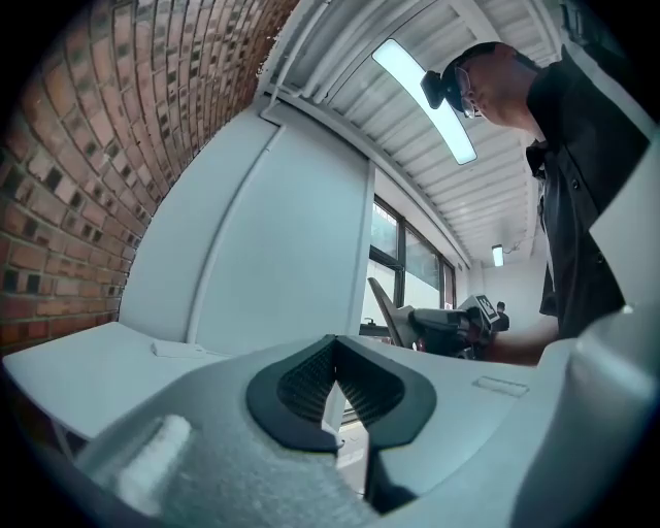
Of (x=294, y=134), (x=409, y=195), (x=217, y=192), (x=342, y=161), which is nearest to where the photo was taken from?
(x=217, y=192)

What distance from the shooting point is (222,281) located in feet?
2.165

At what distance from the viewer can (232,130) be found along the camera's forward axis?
769 mm

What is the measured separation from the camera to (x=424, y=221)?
217.5cm

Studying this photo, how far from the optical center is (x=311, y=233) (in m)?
0.986

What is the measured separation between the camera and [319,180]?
1098 millimetres

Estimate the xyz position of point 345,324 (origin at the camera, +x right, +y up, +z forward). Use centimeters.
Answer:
(10.2, -42.8, 100.5)

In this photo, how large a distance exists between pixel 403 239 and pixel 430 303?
4.302 ft

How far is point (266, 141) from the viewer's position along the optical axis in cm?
90.4

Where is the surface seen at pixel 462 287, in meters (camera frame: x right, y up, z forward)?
(3.263, -0.650, 3.172)

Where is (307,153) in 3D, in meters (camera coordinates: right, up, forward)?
(-0.183, 0.859, 1.088)

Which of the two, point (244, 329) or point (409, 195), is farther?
point (409, 195)

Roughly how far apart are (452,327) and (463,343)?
0.049 m

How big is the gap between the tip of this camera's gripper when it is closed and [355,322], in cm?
98.3

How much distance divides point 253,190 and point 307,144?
2.200 feet

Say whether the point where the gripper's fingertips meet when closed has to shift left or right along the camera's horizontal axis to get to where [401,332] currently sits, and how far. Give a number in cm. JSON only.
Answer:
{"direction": "right", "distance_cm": 9.9}

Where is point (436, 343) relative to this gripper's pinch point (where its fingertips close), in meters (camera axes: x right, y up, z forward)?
(0.167, -0.084, 0.101)

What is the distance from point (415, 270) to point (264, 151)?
2398 millimetres

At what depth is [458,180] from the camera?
1611 millimetres

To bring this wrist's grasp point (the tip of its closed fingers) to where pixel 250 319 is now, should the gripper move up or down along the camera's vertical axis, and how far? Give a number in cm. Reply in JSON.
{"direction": "down", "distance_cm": 23.6}

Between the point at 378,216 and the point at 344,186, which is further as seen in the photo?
the point at 378,216

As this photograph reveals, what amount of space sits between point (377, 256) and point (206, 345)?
1638 mm

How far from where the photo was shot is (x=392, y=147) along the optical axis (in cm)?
150.9

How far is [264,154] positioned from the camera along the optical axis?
86.2 cm

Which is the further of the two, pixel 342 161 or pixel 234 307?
pixel 342 161

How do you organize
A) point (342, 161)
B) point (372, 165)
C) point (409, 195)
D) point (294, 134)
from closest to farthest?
point (294, 134), point (342, 161), point (372, 165), point (409, 195)

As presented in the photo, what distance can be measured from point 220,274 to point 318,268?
0.548 meters
